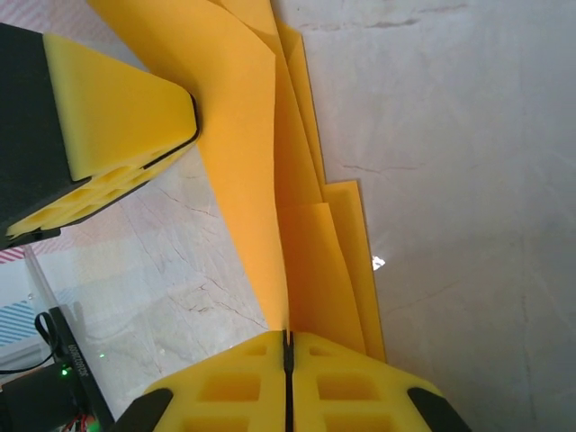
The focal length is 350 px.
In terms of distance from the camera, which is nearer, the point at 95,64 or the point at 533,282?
the point at 533,282

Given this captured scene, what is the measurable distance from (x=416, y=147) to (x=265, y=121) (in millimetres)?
38

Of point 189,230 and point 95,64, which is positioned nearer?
point 95,64

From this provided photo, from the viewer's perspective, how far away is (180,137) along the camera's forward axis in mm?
104

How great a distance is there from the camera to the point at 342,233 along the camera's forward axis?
8.0cm

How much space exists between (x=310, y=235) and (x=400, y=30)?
4.7cm

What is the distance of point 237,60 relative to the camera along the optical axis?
0.294ft

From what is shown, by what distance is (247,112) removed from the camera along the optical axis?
0.300 feet

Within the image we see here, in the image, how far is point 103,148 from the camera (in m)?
0.088

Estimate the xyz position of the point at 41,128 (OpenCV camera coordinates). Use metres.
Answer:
(-0.058, -0.021, 0.084)

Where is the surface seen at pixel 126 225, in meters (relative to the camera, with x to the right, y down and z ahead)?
(-0.084, 0.004, 0.187)

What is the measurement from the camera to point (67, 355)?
37.8 cm

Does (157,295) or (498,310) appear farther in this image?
(157,295)

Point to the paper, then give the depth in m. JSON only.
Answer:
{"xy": [301, 253], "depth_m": 0.088}

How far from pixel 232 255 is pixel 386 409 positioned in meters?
0.072

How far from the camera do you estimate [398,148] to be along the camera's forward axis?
6.8cm

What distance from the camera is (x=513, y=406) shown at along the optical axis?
61mm

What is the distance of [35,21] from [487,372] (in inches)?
12.41
